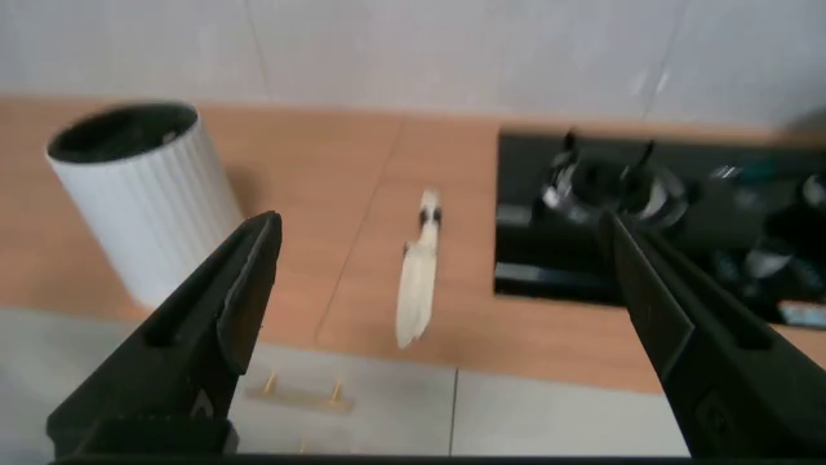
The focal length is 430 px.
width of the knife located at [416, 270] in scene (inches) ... 1.6
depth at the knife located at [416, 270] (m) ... 0.521
